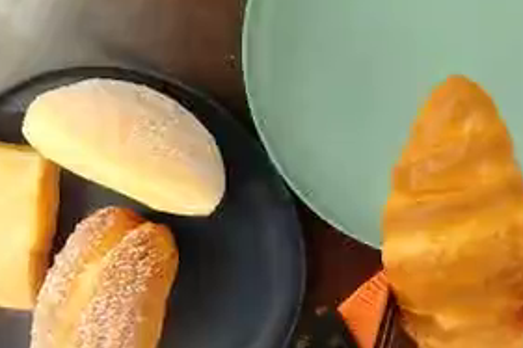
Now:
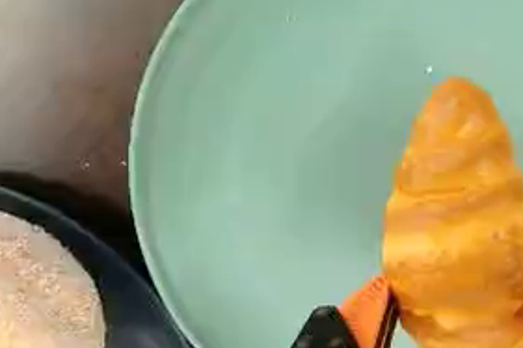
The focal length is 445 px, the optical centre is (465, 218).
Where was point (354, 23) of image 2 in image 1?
out of view
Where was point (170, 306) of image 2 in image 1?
[272, 153]
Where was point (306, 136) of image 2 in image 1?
[365, 26]
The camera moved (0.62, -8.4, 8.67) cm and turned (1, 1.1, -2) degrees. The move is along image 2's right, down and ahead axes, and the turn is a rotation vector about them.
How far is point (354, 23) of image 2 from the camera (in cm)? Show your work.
In image 1: out of view, so can't triangulate
Depth ≈ 19.3 cm
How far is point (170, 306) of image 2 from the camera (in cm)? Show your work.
In image 1: (272, 153)
Lens distortion: small
Corrected for the turn = (272, 153) rotated by (-1, -1.1, 2) degrees = (265, 154)
Disparity in y = 154 − 306 = -152 px
Pixels from centre = 154 − 218 = -64 px
Depth = (focal length × move down − pixels from centre × move ahead) ÷ disparity = (445 × (-8.4) − (-64) × 8.67) ÷ (-152) = (-3738 − (-554.88)) ÷ (-152) = -3183.12 ÷ (-152) = 20.9 cm
